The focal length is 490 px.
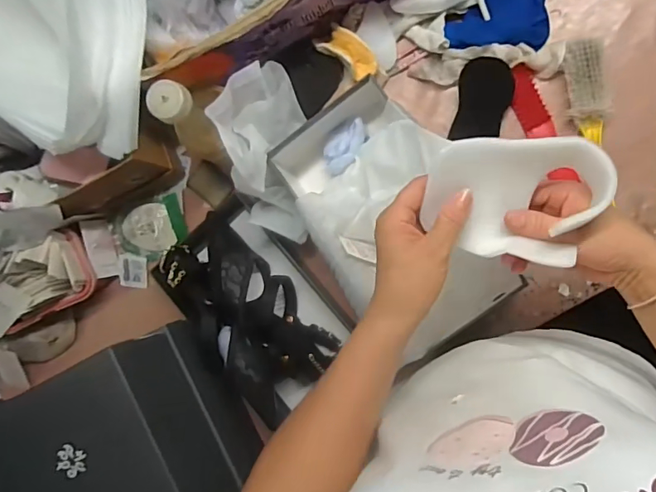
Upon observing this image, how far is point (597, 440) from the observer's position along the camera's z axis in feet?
0.82

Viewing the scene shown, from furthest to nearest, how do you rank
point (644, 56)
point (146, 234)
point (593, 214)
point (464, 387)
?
point (146, 234), point (644, 56), point (464, 387), point (593, 214)

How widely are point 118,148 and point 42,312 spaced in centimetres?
26.8

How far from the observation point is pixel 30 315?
2.275ft

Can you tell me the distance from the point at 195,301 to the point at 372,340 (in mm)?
324

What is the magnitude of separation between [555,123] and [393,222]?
333 mm

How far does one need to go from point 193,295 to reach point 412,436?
370 mm

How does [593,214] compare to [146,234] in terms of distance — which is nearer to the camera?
[593,214]

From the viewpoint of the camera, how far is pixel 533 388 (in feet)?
1.10

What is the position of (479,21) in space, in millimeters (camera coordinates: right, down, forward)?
(189, -275, 585)

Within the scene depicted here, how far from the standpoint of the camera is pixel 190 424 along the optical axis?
56.1cm

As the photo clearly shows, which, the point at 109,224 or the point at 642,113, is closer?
the point at 642,113

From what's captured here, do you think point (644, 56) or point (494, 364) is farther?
point (644, 56)

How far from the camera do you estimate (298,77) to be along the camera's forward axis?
24.33 inches

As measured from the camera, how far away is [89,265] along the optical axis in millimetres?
692

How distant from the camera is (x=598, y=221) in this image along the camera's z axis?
357 millimetres

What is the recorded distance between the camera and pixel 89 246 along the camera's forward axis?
2.310ft

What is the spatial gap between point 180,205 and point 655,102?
2.063ft

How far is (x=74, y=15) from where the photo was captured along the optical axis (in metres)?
0.52

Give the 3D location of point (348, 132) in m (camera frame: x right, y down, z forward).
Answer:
(0.029, -0.141, 0.615)

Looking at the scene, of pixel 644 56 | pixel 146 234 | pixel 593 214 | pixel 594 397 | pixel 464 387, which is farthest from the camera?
pixel 146 234

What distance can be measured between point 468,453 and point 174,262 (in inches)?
17.63

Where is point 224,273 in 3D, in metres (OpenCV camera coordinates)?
(-0.123, 0.035, 0.617)
